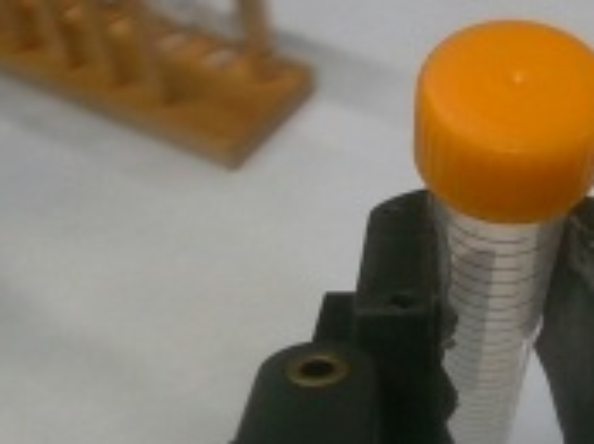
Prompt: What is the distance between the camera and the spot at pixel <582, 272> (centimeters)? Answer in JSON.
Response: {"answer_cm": 7.7}

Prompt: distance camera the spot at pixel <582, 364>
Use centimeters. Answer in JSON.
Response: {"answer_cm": 8.0}

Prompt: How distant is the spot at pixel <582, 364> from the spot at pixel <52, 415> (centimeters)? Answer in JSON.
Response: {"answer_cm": 22.2}

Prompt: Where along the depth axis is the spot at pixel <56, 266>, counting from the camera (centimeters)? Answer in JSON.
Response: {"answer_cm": 31.1}

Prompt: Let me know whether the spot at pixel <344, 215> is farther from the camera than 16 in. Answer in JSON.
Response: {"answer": false}

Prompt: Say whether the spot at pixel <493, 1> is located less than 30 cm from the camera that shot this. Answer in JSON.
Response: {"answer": false}

